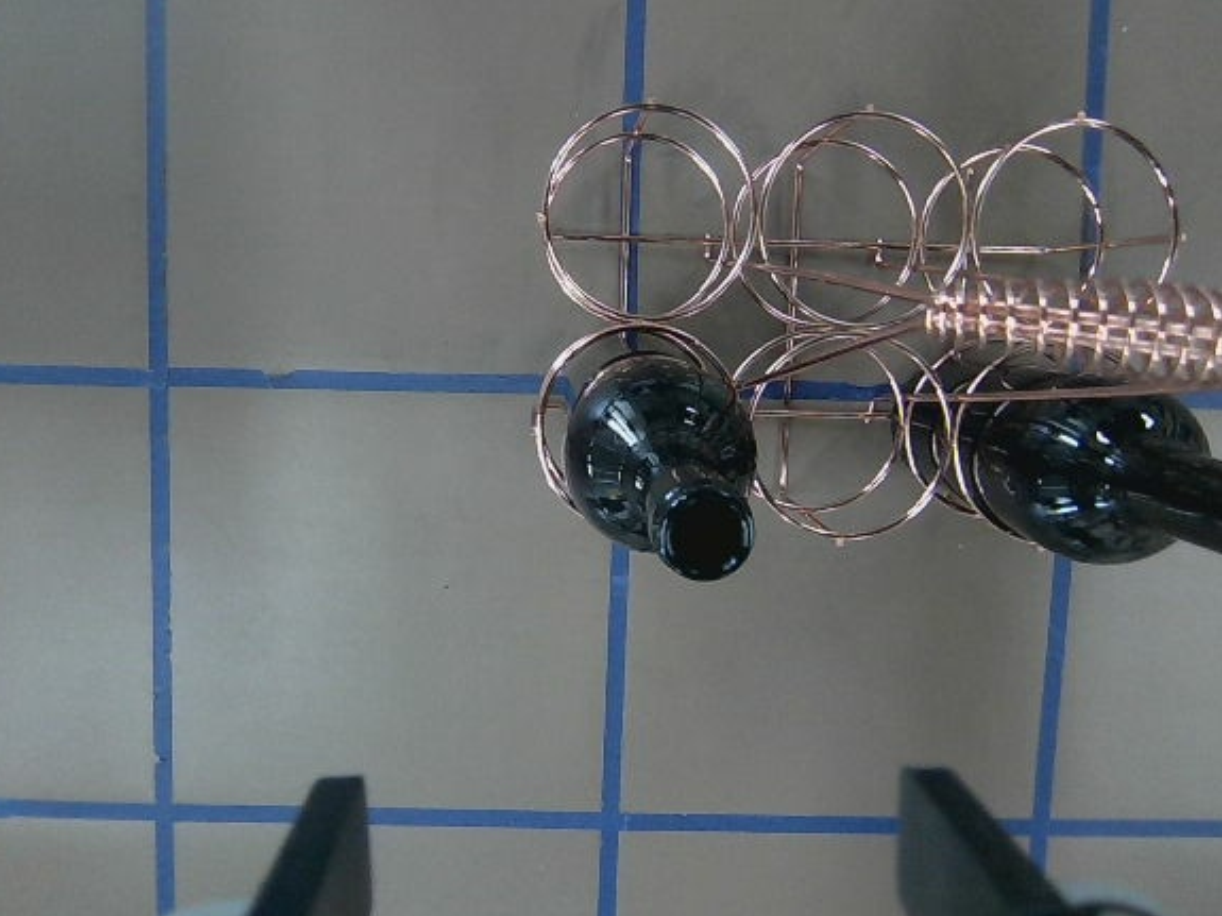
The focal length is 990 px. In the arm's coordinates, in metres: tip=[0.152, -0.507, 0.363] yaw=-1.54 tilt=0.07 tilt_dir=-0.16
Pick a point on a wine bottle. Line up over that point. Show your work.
Wine bottle: at (662, 445)
Going straight down, the gripper lands at: (571, 519)
Gap right in the image ≈ 0.026 m
Gap up in the image ≈ 0.048 m
Image right, in the arm's axes = (cos(yaw), sin(yaw)) = (cos(-1.54), sin(-1.54)) = (0.031, -1.000)
Image up, in the arm's axes = (-sin(yaw), cos(yaw)) = (1.000, 0.031)
Move = gap right · image right + gap up · image up = 0.026 · (0.031, -1.000) + 0.048 · (1.000, 0.031) = (0.049, -0.025) m
New position = tip + move = (0.152, -0.507) + (0.049, -0.025) = (0.201, -0.532) m
Length of the move = √(0.049² + (-0.025)²) = 0.055 m
Lined up before the move (within 0.02 m)? 0.055 ≥ 0.02, so no
